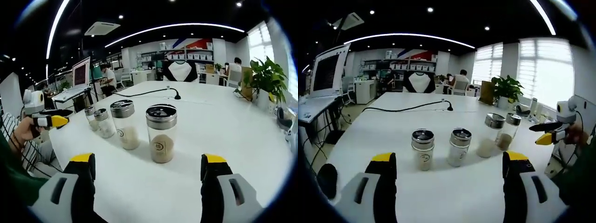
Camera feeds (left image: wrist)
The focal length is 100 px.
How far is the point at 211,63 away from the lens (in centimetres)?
348.9

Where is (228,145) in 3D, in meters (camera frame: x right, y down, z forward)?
(0.226, 0.095, 0.193)

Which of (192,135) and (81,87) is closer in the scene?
(192,135)

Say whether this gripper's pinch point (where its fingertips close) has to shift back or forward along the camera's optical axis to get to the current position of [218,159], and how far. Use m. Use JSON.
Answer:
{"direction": "back", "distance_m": 0.052}

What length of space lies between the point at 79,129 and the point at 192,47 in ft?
17.59

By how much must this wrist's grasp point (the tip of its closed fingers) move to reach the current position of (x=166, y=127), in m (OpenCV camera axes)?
(0.018, -0.030, 0.024)

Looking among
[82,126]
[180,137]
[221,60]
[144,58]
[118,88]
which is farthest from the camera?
[144,58]

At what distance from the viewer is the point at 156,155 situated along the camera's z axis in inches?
7.30

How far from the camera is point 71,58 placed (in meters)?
3.42

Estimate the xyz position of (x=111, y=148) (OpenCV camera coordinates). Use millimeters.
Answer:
(-104, 104, 247)

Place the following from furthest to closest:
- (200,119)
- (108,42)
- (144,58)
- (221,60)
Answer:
(144,58)
(108,42)
(221,60)
(200,119)

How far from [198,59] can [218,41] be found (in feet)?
5.19

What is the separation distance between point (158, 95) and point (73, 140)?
542 millimetres

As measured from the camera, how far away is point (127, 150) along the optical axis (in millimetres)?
239

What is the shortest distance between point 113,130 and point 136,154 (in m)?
0.14

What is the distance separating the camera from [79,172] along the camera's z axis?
5.6cm

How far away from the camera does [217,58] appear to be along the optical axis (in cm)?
323.2

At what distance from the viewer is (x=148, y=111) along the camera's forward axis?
0.16 m

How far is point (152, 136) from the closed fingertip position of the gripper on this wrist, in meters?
0.04

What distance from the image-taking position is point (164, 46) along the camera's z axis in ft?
14.29

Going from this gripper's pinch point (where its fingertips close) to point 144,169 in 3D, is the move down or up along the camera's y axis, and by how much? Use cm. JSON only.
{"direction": "down", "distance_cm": 6.9}

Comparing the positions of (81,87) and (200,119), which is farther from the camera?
(81,87)

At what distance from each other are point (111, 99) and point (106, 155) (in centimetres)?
50.9

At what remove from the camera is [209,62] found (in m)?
3.51

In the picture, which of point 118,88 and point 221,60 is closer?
point 118,88

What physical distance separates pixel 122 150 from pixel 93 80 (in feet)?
5.94

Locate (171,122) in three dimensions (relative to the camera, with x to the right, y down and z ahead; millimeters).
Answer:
(36, 17, 150)
